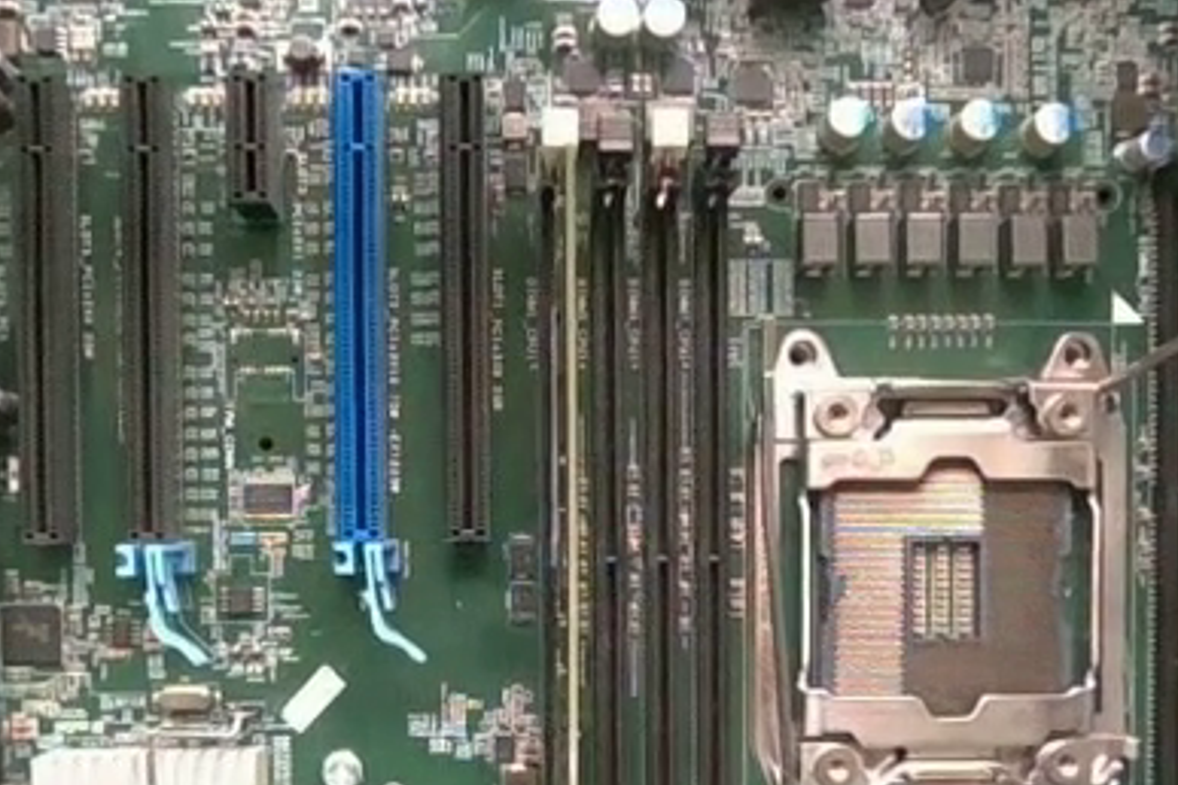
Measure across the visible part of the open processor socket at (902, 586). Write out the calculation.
Physical size ~ 7.6 cm
Endpoints: (755, 589), (1123, 582)
Size in the image = sqrt((1123 - 755)**2 + (589 - 582)**2) = 368 px
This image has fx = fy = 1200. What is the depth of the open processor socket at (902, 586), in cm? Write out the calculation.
Depth = focal length * physical size / size in the image = 1200 * 7.6 / 368 = 24.8 cm
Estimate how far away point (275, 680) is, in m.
0.24
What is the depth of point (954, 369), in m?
0.24
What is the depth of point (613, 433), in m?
0.24
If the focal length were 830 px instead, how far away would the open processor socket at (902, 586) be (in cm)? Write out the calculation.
Depth = focal length * physical size / size in the image = 830 * 7.6 / 368 = 17.1 cm
